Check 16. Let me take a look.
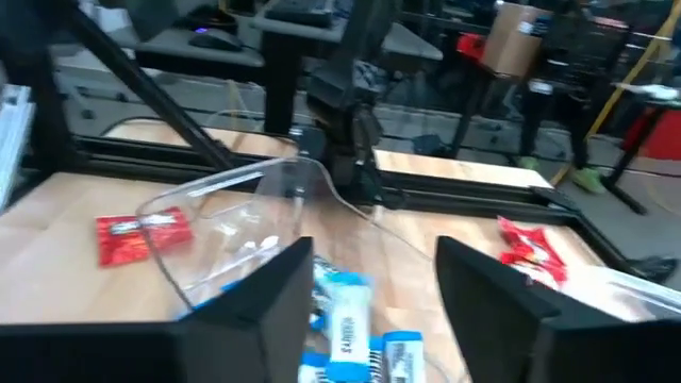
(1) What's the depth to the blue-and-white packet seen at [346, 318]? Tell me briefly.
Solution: It's roughly 29.9 cm from the lens.
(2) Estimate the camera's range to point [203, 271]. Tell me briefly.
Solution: Looks like 34.0 cm.
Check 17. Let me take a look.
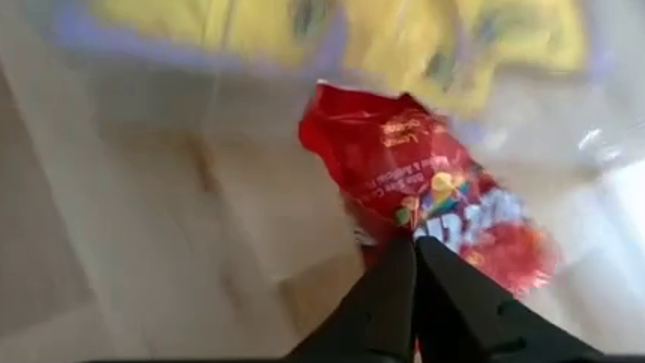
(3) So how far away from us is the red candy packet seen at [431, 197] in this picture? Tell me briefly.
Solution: 11.7 cm from the camera.
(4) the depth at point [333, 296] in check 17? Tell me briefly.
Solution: It's about 15.4 cm away.
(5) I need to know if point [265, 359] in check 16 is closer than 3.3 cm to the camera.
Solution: no
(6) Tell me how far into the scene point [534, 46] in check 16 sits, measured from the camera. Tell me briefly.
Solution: Roughly 193.5 cm from the viewpoint.
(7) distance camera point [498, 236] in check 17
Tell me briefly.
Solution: That's 12.6 cm.
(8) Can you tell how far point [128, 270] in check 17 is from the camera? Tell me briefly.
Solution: Estimated at 14.4 cm.
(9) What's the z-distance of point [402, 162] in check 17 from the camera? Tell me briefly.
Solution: 11.7 cm or so.
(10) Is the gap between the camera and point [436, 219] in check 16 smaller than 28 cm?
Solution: no
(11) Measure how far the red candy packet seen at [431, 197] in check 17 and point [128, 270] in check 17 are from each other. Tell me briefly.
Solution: Roughly 8.8 cm in a straight line.
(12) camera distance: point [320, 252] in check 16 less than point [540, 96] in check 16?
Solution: yes
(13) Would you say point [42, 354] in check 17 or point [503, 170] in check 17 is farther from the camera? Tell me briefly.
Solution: Looks like point [503, 170] in check 17.
